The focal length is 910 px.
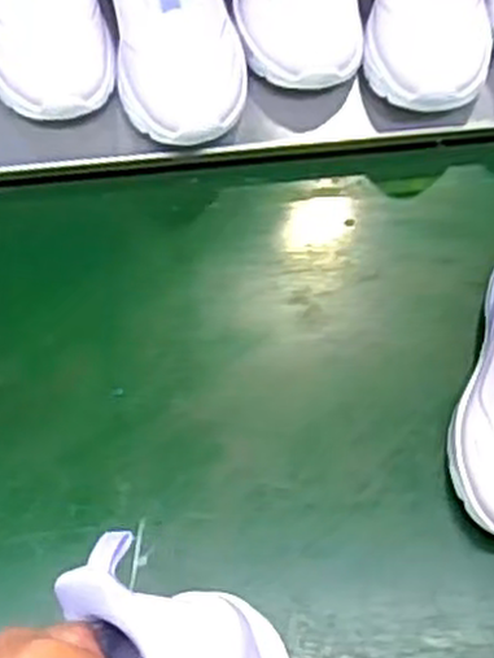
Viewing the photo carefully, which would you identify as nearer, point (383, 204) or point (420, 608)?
point (420, 608)

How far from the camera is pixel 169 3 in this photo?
24.74 inches

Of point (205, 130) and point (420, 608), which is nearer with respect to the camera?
point (420, 608)

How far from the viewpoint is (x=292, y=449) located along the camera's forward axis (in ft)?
1.971

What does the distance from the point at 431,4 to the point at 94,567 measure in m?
0.472

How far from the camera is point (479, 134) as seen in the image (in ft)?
2.332

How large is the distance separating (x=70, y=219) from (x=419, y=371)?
26.2 centimetres

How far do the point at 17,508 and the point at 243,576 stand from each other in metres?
0.154

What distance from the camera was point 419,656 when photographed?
55.3 cm

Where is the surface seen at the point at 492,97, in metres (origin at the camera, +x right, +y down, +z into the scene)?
(0.175, -0.161, 0.709)

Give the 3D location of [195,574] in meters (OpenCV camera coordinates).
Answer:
(-0.033, 0.155, 0.560)

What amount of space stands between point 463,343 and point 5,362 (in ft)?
1.051

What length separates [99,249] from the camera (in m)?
0.640

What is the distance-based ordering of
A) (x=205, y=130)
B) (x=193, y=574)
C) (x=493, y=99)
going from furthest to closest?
(x=493, y=99)
(x=205, y=130)
(x=193, y=574)

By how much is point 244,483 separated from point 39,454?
0.137m

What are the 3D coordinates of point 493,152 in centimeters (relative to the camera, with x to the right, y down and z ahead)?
(17.9, -12.4, 71.4)

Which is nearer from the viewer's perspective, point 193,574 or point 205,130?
point 193,574

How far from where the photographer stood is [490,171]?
714 millimetres

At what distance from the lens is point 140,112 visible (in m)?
0.643

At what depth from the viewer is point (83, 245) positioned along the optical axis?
0.638 metres

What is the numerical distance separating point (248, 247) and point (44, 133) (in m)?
0.167

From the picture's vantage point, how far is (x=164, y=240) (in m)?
0.649

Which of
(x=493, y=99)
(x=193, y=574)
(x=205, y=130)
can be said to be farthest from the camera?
(x=493, y=99)
